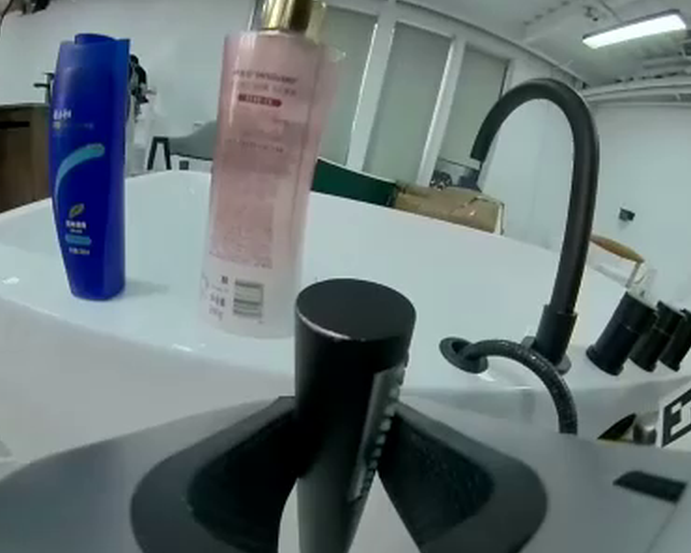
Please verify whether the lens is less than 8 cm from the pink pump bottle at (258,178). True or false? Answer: false
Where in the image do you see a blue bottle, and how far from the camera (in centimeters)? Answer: (88,170), 13.2 cm
